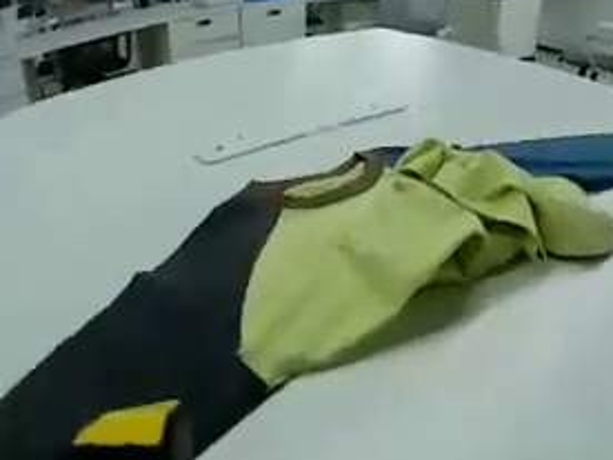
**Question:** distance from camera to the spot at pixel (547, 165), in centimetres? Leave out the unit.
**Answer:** 43.9

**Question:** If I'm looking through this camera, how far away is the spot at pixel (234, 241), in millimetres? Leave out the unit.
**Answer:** 365

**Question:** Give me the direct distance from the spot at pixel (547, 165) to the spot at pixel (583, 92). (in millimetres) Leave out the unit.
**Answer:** 378

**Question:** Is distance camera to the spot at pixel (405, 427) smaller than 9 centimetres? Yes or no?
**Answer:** no

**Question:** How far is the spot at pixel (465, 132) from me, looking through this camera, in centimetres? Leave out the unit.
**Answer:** 53.8

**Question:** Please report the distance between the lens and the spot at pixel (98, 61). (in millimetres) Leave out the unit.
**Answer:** 2830

